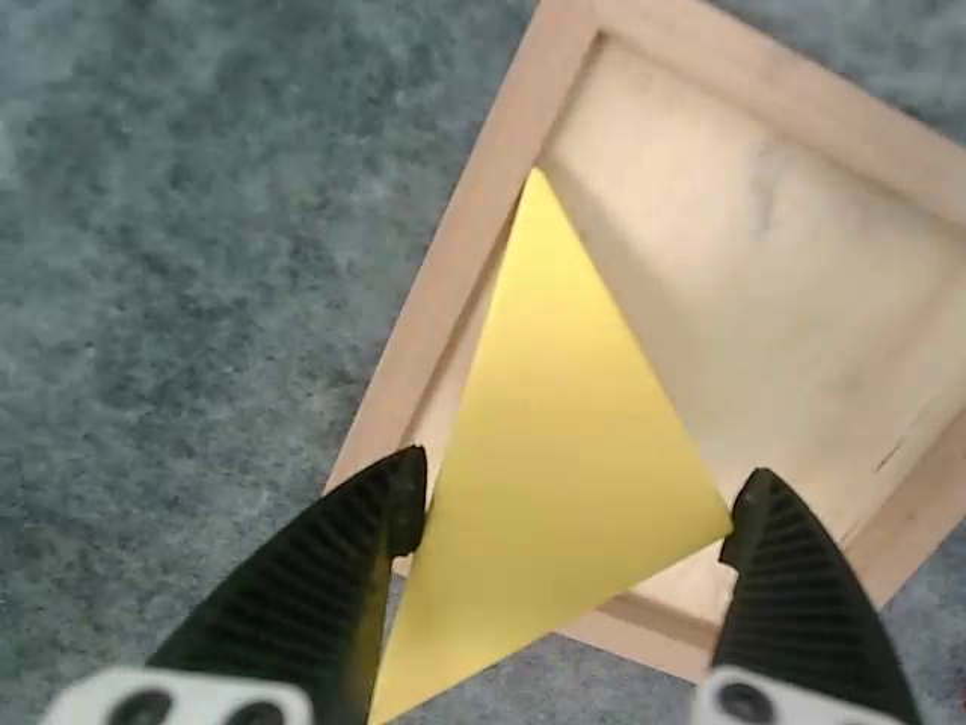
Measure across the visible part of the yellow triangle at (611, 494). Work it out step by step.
True size ≈ 4.6 cm
Edges: (449, 445), (727, 529)
Size in the image = √((727 - 449)² + (529 - 445)²) = 290 px
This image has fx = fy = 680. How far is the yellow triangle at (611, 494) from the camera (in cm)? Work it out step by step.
Distance = focal length · true size / size in the image = 680 · 4.6 / 290 = 10.8 cm
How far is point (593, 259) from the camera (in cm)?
12.7
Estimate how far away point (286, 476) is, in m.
0.148
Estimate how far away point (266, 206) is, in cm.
12.5
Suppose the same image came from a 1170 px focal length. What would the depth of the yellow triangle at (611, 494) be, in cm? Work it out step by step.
Distance = focal length · true size / size in the image = 1170 · 4.6 / 290 = 18.6 cm
